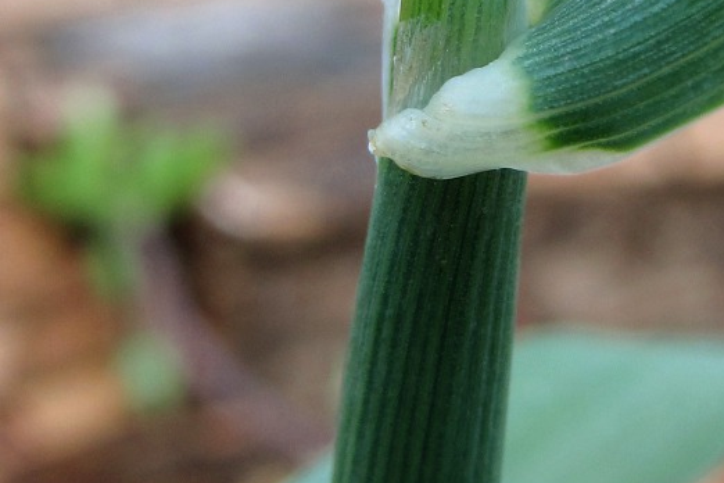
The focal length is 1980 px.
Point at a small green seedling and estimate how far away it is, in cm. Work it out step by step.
Position in the image: (119, 213)
Edge pixels: (100, 88), (153, 404)
Apparent size = sqrt((153 - 100)^2 + (404 - 88)^2) = 320 px
Physical size: about 3.2 cm
Distance = focal length * physical size / apparent size = 1980 * 3.2 / 320 = 19.8 cm
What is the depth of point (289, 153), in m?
0.201
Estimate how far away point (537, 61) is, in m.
0.097
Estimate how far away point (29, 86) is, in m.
0.207
